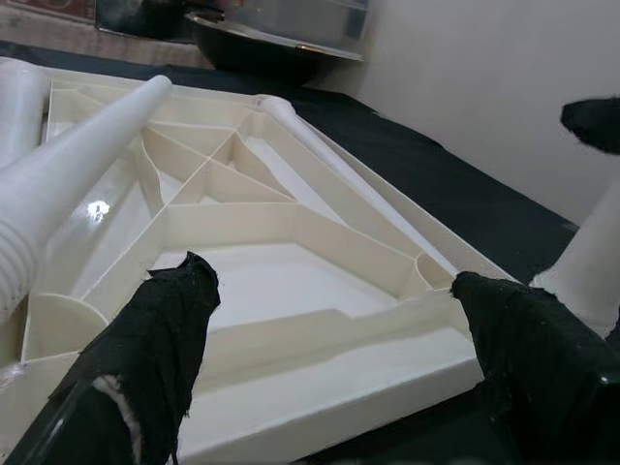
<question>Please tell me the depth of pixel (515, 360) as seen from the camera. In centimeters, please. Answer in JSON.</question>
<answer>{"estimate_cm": 7.8}</answer>
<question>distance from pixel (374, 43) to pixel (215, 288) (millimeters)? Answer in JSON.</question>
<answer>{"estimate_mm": 935}</answer>
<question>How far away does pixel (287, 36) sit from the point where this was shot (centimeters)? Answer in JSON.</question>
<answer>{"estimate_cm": 84.3}</answer>
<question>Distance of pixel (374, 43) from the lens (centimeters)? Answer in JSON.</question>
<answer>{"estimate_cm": 90.2}</answer>
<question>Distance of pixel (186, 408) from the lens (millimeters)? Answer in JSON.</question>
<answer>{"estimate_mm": 77}</answer>
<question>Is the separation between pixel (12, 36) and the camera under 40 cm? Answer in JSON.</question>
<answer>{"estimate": false}</answer>
